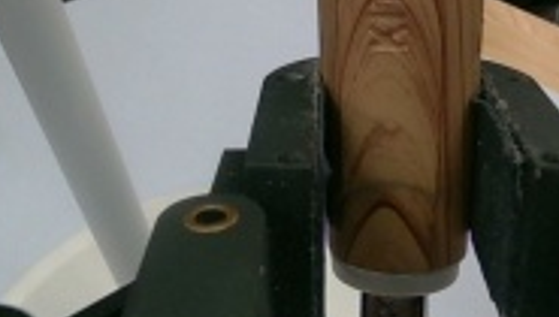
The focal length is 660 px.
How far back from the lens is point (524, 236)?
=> 0.075 m
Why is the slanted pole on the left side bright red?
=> The slanted pole on the left is white, not red.
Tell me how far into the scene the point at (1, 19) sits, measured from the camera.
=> 0.187 m
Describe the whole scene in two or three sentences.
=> A cylindrical object with a wood-grain surface and a pale rim at its lower end is held upright between two dark gripper jaws. A dark gripper part with a brass-coloured ring around a hole is at the lower left. Behind them are a slanted white pole, a pale rounded shape and a light bluish-white background.
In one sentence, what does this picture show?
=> It shows a close-up of a wood-grained cylinder between the dark jaws of a gripper, with a white pole in the pale background.
